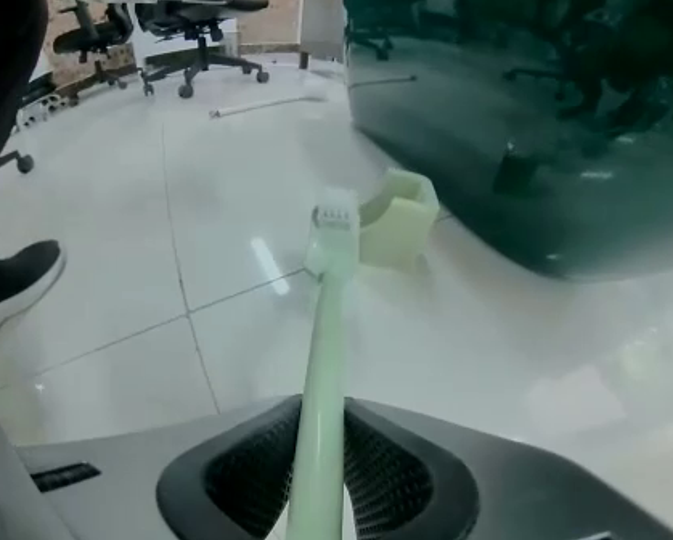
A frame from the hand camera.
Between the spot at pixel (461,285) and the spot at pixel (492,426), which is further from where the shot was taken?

spot at pixel (461,285)

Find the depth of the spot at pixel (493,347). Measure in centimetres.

49.9

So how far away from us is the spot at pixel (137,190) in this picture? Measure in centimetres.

69.3

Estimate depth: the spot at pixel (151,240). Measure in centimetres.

56.4

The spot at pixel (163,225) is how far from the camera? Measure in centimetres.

60.2

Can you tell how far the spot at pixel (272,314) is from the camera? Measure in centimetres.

48.4

